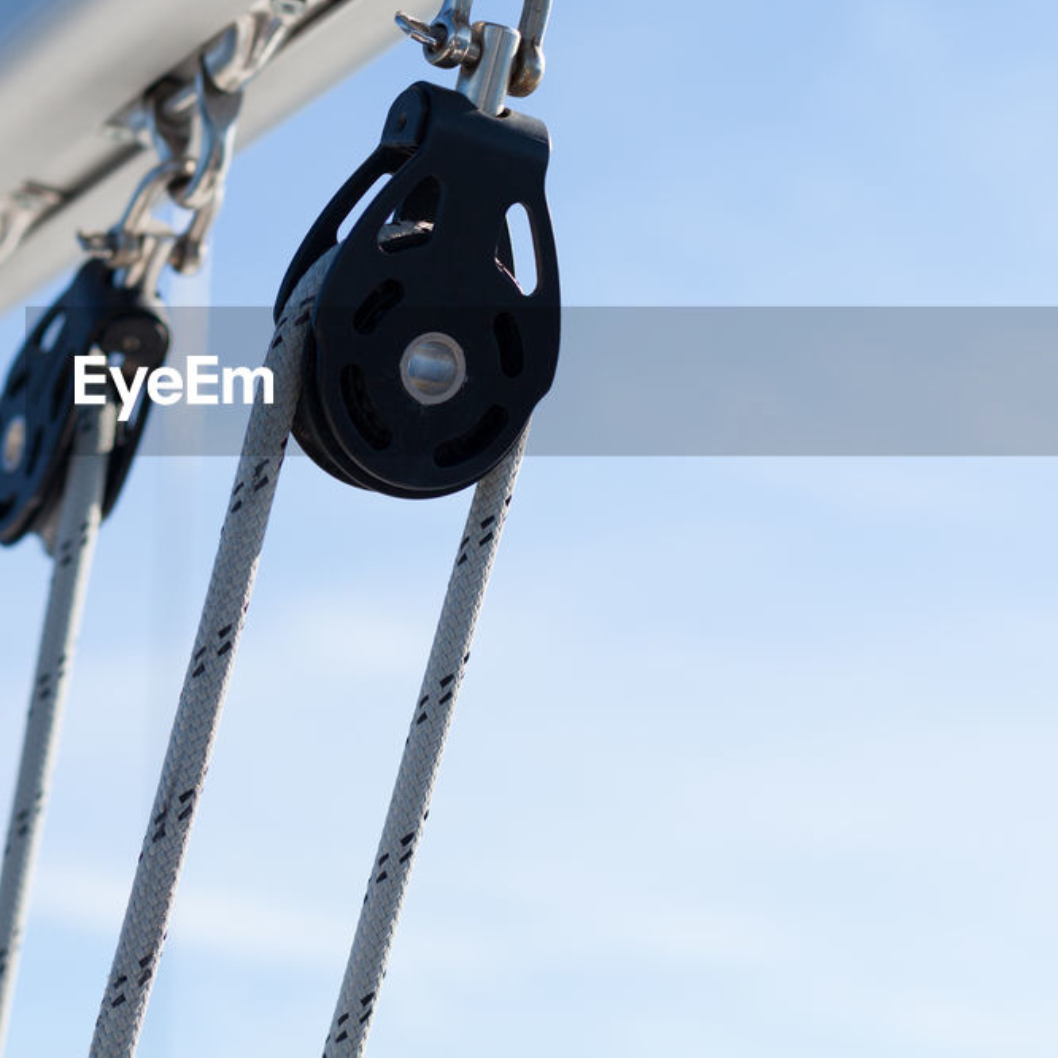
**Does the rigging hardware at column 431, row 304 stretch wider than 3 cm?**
yes

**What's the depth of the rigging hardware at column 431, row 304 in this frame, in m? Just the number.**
0.706

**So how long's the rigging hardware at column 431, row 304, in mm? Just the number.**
90

